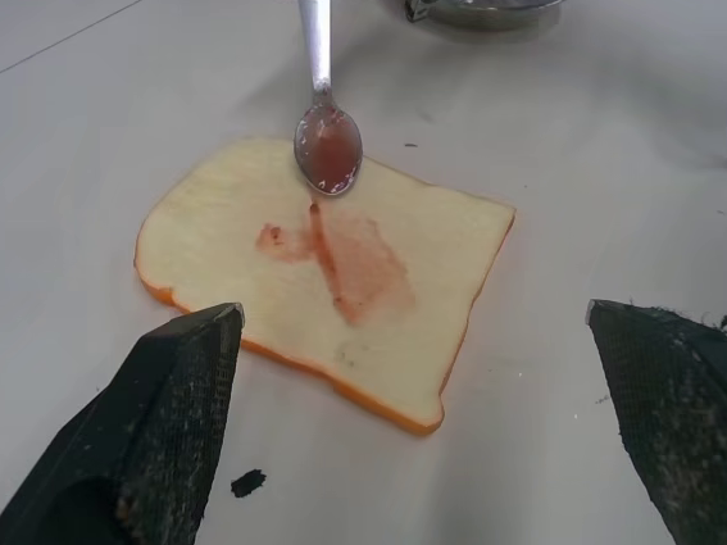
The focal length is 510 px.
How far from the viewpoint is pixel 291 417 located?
0.172 m

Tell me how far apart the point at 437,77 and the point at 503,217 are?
131 mm

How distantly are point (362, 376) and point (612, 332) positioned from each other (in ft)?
0.301

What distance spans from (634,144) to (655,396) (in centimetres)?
23.9

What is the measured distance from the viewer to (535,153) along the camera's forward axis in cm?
26.5

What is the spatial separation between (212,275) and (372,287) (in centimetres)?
6.1

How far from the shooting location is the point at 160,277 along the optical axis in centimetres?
19.2

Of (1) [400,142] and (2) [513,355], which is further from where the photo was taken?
(1) [400,142]

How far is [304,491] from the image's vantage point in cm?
15.6

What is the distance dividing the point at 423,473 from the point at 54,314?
14.7 cm

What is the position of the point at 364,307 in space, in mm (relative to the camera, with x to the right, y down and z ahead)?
(0, 13, 186)

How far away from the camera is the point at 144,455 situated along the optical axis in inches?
2.39

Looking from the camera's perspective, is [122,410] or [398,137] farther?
[398,137]

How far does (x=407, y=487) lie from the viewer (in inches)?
6.24

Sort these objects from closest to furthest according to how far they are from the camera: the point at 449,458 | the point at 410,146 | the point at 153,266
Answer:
the point at 449,458
the point at 153,266
the point at 410,146

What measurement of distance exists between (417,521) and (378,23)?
12.31 inches

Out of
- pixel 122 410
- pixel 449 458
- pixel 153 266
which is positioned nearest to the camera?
pixel 122 410

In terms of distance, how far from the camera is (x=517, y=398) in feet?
0.587

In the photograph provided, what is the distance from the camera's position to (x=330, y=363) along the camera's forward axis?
0.172 m

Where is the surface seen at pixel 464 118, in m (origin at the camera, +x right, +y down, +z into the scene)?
(0.056, -0.086, 0.281)

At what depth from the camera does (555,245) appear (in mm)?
225

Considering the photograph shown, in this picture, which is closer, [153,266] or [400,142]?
[153,266]

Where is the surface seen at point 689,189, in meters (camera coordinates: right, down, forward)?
(0.166, -0.043, 0.253)
